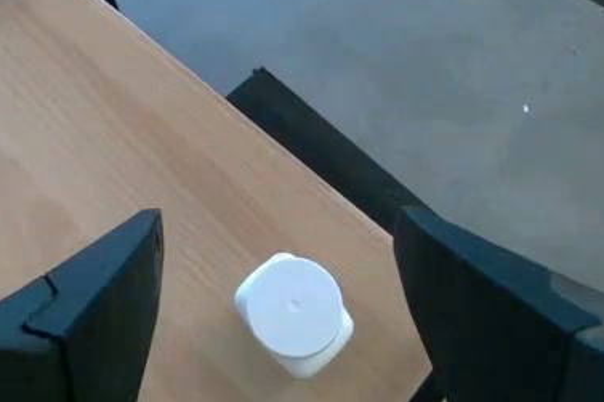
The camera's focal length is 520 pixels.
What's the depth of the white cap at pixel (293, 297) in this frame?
0.209 m
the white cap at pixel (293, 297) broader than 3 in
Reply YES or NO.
NO
